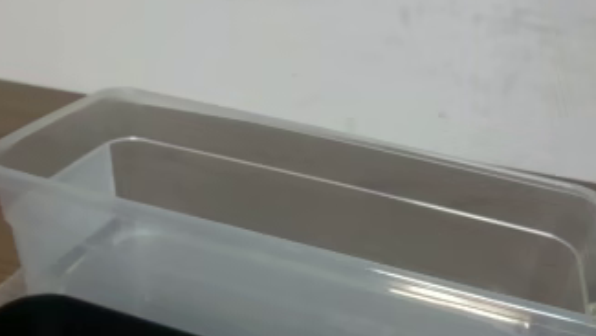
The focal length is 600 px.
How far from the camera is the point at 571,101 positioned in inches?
21.88

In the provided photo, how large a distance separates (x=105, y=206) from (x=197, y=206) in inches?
5.80

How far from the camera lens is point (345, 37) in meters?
0.572

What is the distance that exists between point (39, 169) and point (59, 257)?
0.062 meters

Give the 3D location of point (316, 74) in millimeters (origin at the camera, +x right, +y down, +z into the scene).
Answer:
(19, -90, 592)

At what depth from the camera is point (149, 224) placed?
277 mm

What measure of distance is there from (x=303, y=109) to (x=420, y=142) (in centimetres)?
12.3

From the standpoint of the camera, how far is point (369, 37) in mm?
568

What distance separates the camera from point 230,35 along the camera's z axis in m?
0.593

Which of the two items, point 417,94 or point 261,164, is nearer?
point 261,164

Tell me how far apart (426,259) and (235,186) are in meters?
0.136

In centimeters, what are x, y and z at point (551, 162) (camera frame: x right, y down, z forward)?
(25.2, -0.5, 58.2)

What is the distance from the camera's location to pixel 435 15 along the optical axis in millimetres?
548

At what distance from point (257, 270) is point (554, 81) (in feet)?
1.324

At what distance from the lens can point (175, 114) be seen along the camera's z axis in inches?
15.45

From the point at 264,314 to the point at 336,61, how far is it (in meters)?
0.353

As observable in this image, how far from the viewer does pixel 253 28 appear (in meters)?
0.585

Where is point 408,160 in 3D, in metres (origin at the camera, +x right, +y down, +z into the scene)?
(0.066, -0.004, 0.356)

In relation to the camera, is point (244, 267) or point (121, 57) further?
point (121, 57)

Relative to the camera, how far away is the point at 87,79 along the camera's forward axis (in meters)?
0.644

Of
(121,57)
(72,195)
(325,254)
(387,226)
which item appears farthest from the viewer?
(121,57)

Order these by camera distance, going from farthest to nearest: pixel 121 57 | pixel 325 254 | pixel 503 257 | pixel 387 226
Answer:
pixel 121 57
pixel 387 226
pixel 503 257
pixel 325 254

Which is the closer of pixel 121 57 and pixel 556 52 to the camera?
pixel 556 52
